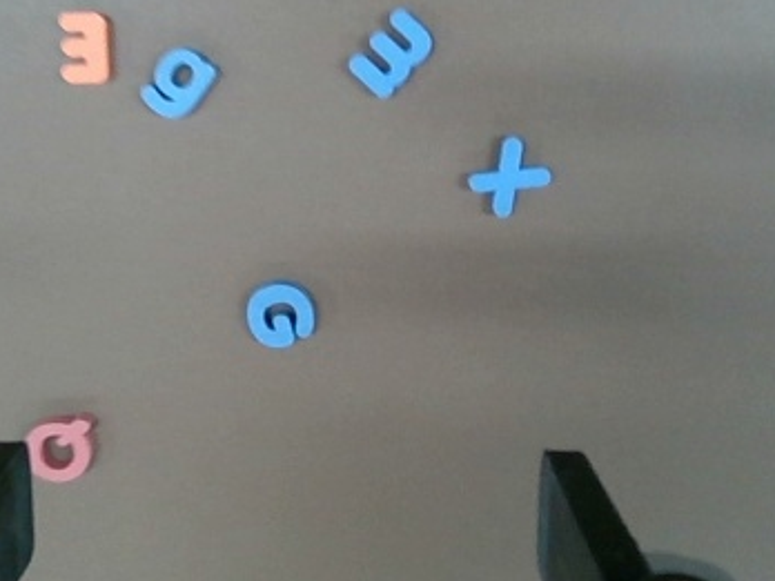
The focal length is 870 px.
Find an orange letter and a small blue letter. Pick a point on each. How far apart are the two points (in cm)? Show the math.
Orange letter: pixel (90, 45), depth ≈ 39.4 cm
Small blue letter: pixel (172, 94), depth ≈ 39.7 cm
Offset across the image ≈ 4.3 cm
Depth offset = 39.7 − 39.4 = 0.3 cm
Straight-line distance = √(offset across the image² + depth offset²) = √(4.3² + 0.3²) = 4.3 cm
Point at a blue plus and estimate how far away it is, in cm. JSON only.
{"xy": [508, 176], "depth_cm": 40.4}
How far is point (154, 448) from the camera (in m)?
0.43
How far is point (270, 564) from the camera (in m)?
0.45
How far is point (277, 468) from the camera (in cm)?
43.7
